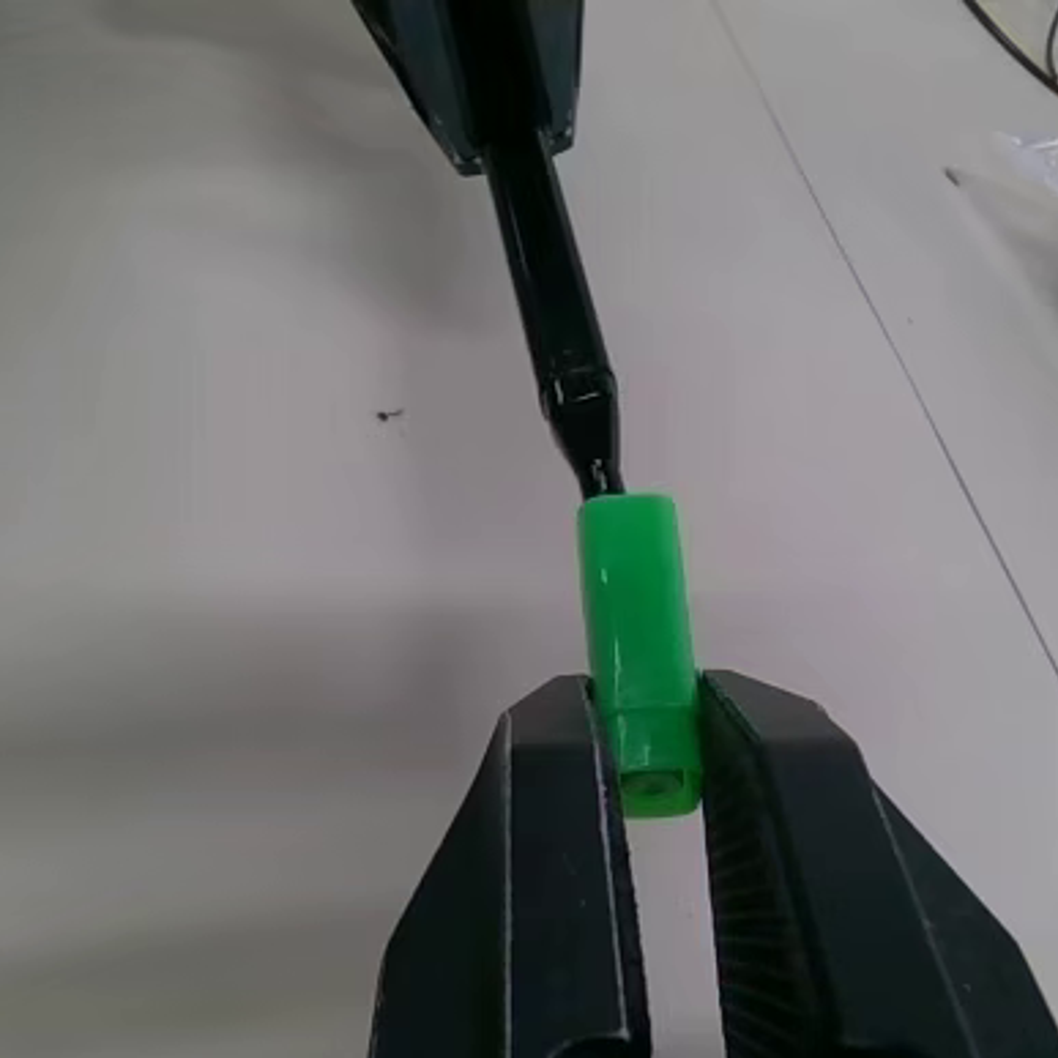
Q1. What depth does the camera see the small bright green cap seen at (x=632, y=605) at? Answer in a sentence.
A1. The depth of the small bright green cap seen at (x=632, y=605) is 0.103 m.

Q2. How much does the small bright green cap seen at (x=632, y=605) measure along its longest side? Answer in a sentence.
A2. The physical length of the small bright green cap seen at (x=632, y=605) comes to roughly 0.032 m.

